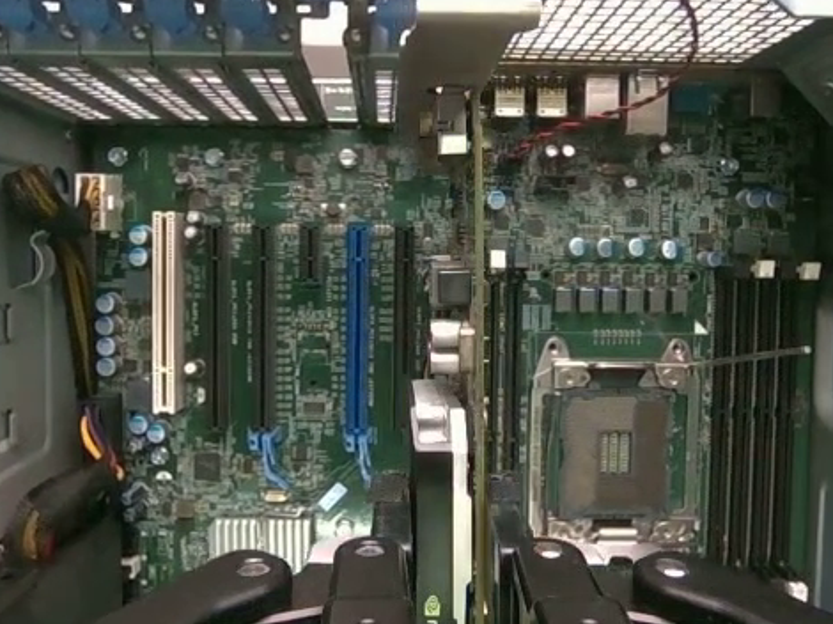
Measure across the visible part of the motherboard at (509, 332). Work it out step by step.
Physical span ≈ 31.1 cm
Opposite edges: (95, 347), (804, 322)
Span in pixels = √((804 − 95)² + (347 − 322)²) = 709 px
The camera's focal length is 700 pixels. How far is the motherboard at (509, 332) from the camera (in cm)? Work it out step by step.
Distance from the camera = focal length × physical span ÷ span in pixels = 700 × 31.1 ÷ 709 = 30.7 cm
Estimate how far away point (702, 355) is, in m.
0.311
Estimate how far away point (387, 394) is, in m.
0.305
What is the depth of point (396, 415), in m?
0.304
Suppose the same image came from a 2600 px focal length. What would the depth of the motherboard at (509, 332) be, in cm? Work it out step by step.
Distance from the camera = focal length × physical span ÷ span in pixels = 2600 × 31.1 ÷ 709 = 114.0 cm
